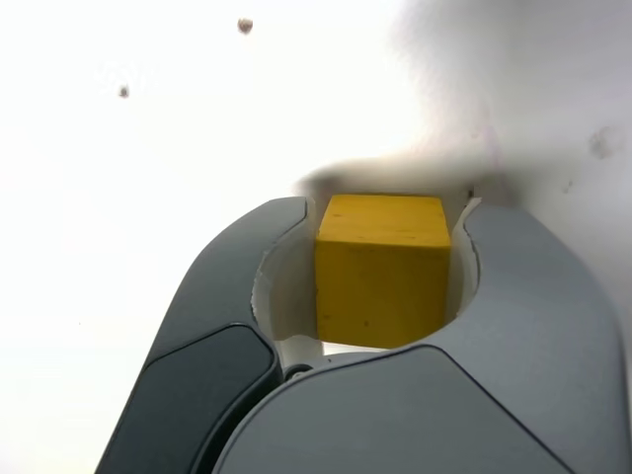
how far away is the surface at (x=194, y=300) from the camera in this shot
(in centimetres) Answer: ~8.2 centimetres
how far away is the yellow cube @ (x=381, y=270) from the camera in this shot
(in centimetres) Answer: ~11.4 centimetres
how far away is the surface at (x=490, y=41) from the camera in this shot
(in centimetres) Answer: ~12.1 centimetres
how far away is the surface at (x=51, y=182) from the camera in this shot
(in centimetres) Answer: ~18.4 centimetres
